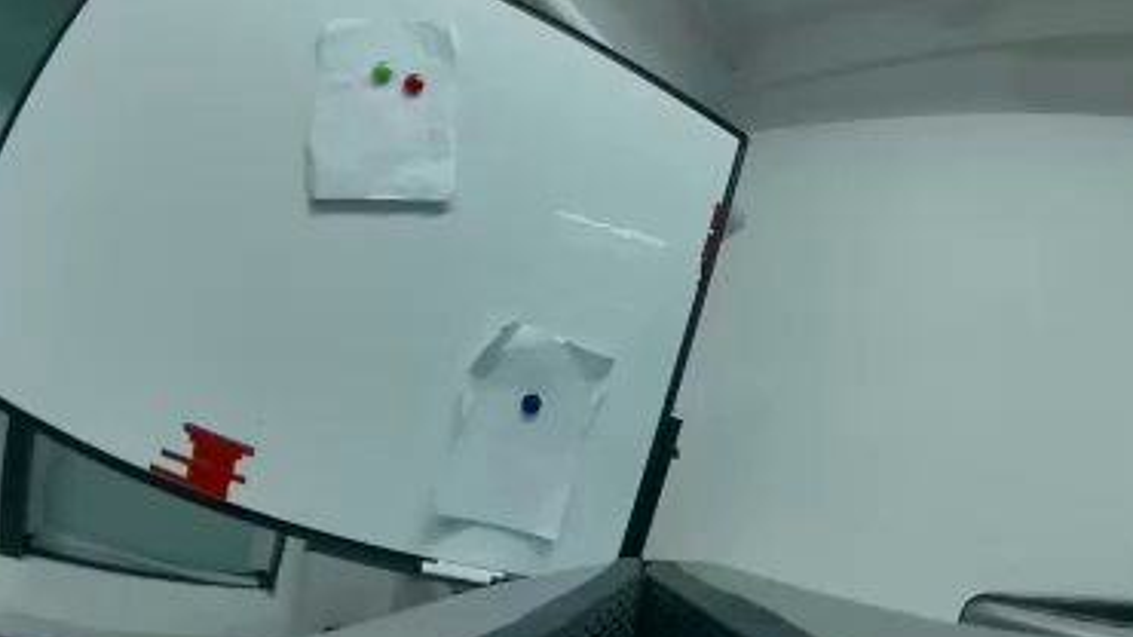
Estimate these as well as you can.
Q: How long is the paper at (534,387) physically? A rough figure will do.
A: Roughly 0.30 meters at its longest.
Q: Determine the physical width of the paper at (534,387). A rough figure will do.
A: I'd put it at 0.20 meters.
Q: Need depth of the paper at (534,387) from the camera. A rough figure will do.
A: Looks like 0.69 meters.
